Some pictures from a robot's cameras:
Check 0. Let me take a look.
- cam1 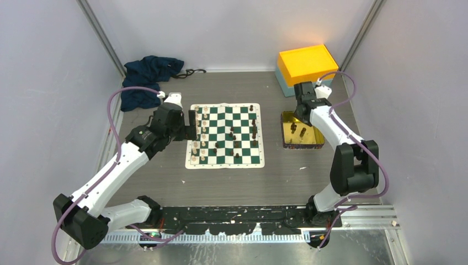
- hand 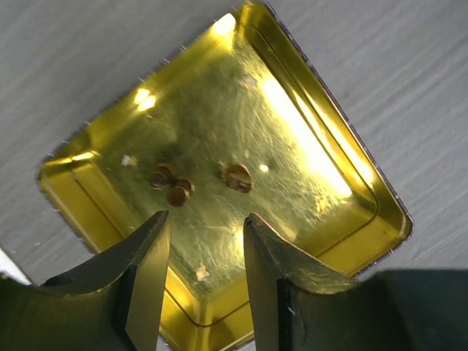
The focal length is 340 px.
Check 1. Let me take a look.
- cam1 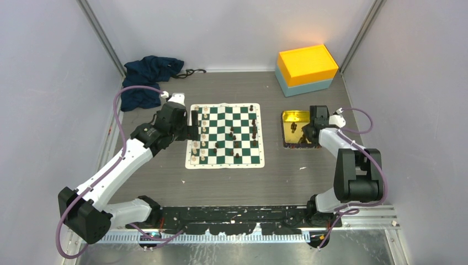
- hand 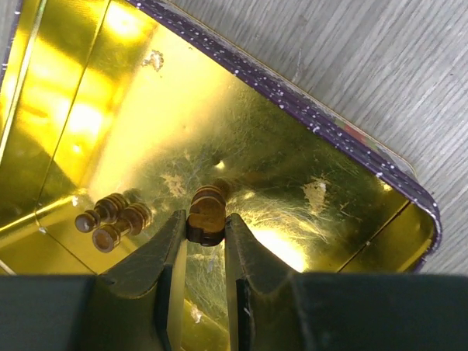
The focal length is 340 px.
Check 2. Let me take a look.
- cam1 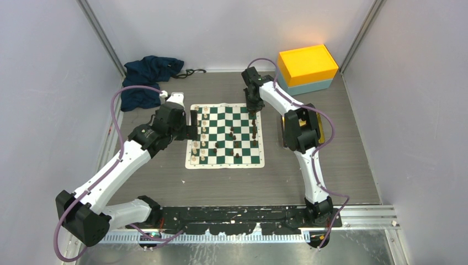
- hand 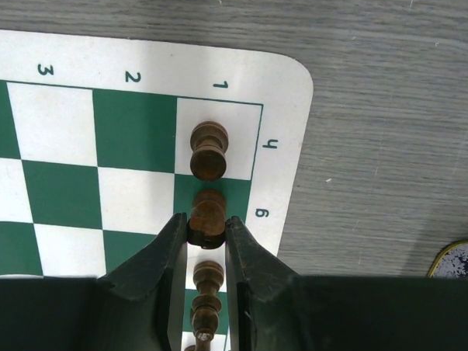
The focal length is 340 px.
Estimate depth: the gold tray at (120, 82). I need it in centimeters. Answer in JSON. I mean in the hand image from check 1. {"value_cm": 17.4}
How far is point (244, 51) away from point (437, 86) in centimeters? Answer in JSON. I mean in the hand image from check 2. {"value_cm": 8.4}
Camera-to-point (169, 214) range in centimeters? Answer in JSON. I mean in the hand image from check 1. {"value_cm": 19.0}
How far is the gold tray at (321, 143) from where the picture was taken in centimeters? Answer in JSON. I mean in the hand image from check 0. {"value_cm": 24.7}
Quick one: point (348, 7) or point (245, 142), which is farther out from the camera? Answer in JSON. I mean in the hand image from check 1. {"value": "point (245, 142)"}
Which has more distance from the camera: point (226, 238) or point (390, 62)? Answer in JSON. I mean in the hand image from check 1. {"value": "point (390, 62)"}
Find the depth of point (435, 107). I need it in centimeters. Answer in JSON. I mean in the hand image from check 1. {"value_cm": 14.0}
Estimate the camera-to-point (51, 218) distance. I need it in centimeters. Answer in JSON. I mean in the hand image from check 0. {"value_cm": 25.1}
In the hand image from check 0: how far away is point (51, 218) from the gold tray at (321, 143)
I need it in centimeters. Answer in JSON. {"value_cm": 21.3}
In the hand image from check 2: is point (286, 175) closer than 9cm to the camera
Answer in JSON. {"value": false}
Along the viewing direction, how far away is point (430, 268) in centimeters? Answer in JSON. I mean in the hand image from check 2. {"value_cm": 19.4}
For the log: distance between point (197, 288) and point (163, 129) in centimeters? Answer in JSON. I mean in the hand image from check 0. {"value_cm": 12.6}
